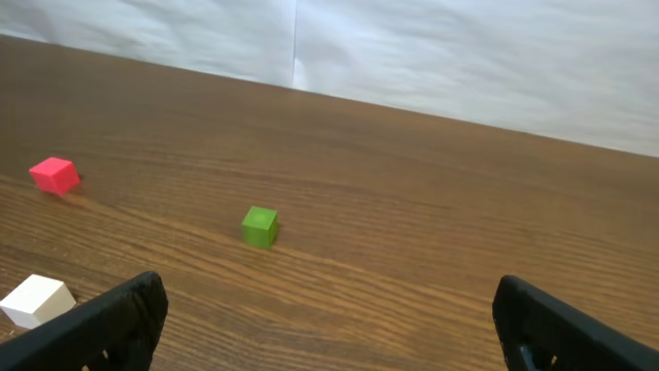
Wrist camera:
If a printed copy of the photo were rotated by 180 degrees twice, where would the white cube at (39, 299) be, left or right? left
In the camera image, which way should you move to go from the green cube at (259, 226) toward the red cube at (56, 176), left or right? left
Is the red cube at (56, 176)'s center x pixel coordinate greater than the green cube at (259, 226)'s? no
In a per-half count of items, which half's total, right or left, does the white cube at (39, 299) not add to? right
